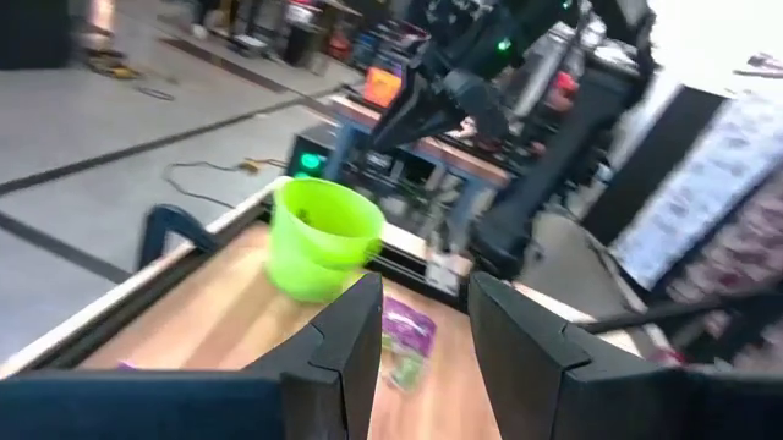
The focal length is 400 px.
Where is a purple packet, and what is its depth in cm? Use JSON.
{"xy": [406, 324], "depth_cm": 53.9}
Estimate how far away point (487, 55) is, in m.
0.330
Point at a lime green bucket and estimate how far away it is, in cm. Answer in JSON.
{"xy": [327, 220], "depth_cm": 58.4}
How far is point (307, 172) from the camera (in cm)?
222.9
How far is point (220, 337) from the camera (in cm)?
41.3
